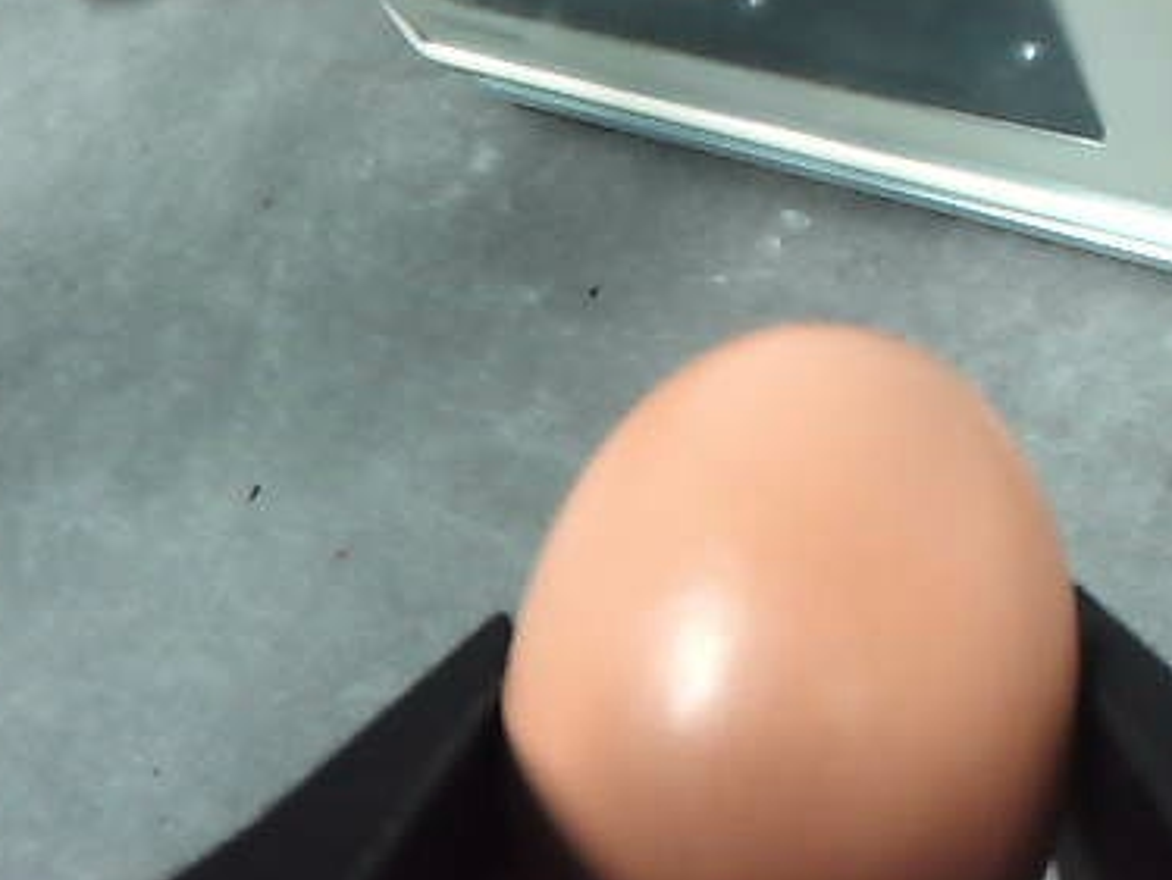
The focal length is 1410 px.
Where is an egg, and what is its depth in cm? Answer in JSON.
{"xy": [794, 668], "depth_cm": 8.7}
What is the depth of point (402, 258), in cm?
48.5
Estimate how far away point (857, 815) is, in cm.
8.6
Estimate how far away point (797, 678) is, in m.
0.087
